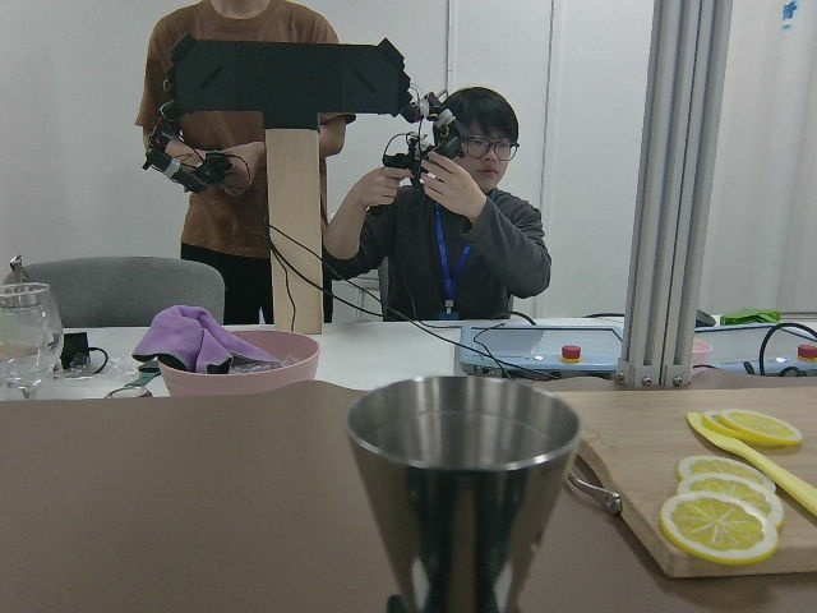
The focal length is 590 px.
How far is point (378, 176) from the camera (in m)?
1.213
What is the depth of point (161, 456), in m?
0.454
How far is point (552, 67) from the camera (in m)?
2.394
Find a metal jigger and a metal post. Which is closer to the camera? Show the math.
Metal jigger: pixel (472, 441), depth ≈ 17.5 cm
Metal post: pixel (691, 28), depth ≈ 52.2 cm
Depths: 17.5 < 52.2
Answer: metal jigger
